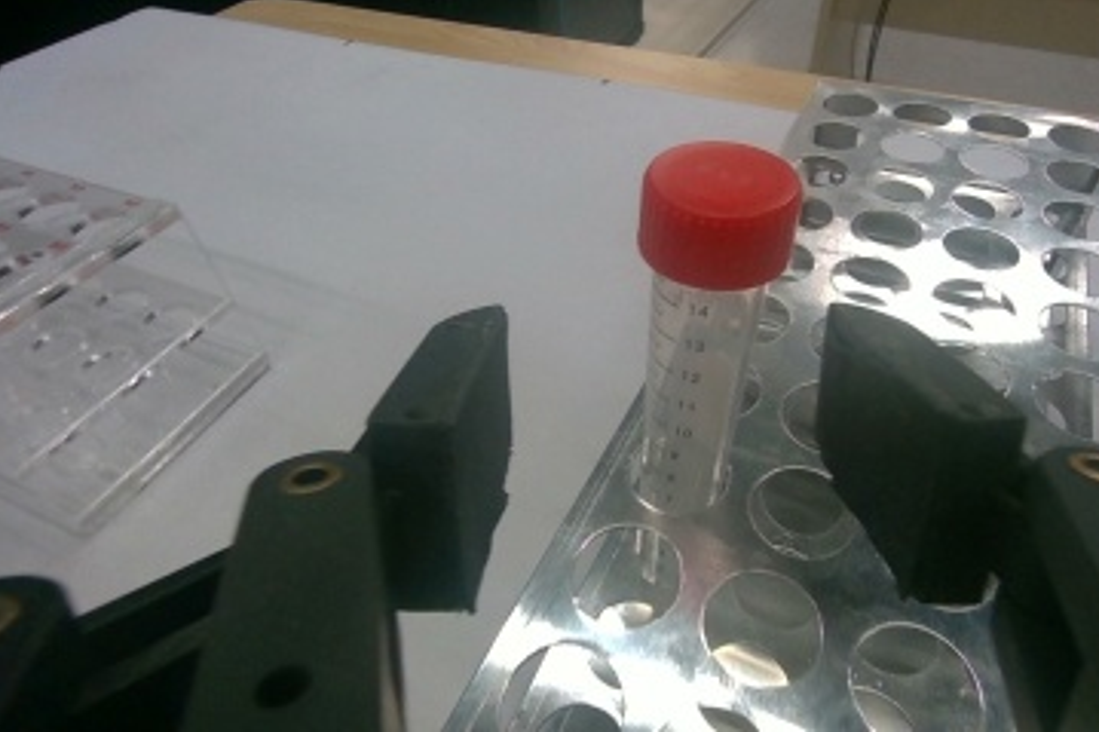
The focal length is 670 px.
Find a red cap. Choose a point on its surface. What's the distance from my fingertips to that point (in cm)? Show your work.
Where the fingertips would meet: pixel (670, 403), depth ≈ 11.2 cm
Red cap: pixel (717, 212), depth ≈ 8.2 cm
Ahead = object depth − fingertip depth = 8.2 − 11.2 = -3.0 cm
Right of the fingertips ≈ 0.3 cm
Down from the fingertips ≈ -2.5 cm
Straight-line distance = √(ahead² + right² + down²) = √((-3.0)² + 0.3² + (-2.5)²) = 3.9 cm
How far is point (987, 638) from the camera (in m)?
0.10
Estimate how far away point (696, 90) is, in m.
0.44
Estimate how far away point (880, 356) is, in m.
0.09
